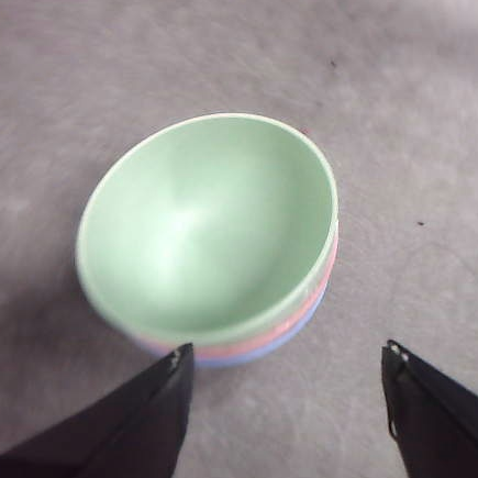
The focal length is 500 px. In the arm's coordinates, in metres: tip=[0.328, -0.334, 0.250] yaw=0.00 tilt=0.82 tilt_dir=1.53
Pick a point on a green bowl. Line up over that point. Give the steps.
Green bowl: at (203, 225)
Where the gripper would land: (277, 449)
Gap right in the image ≈ -0.055 m
Gap up in the image ≈ 0.145 m
Image right, in the arm's axes = (cos(yaw), sin(yaw)) = (cos(0.00), sin(0.00)) = (1.000, 0.000)
Image up, in the arm's axes = (-sin(yaw), cos(yaw)) = (0.000, 1.000)
Move = gap right × image right + gap up × image up = -0.055 × (1.000, 0.000) + 0.145 × (0.000, 1.000) = (-0.055, 0.145) m
New position = tip + move = (0.328, -0.334) + (-0.055, 0.145) = (0.273, -0.189) m
Length of the move = √((-0.055)² + 0.145²) = 0.155 m
Already lined up (within 0.02 m)? 0.155 ≥ 0.02, so no
